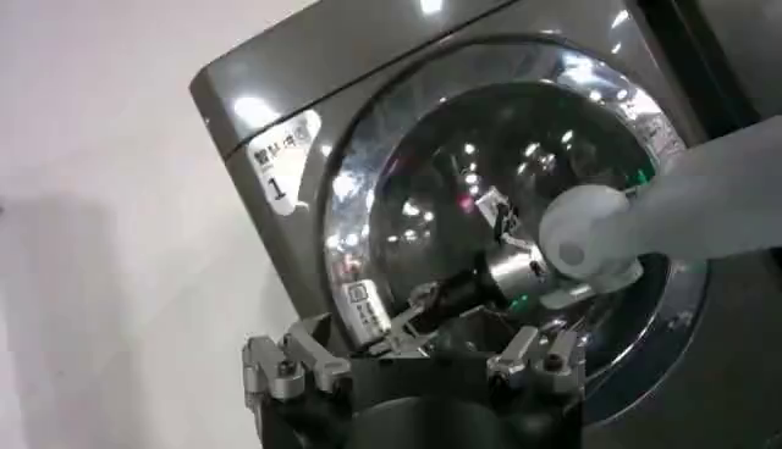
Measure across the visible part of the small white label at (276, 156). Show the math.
True span ≈ 9.0 cm
Edge pixels: (247, 148), (304, 164)
Apparent span = √((304 - 247)² + (164 - 148)²) = 59 px
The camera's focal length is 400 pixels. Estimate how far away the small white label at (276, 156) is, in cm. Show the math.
Distance from the camera = focal length × true span / apparent span = 400 × 9.0 / 59 = 61.0 cm
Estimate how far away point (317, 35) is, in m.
0.61
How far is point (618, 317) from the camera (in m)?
0.68
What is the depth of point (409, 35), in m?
0.61
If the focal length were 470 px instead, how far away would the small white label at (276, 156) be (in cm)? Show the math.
Distance from the camera = focal length × true span / apparent span = 470 × 9.0 / 59 = 71.7 cm
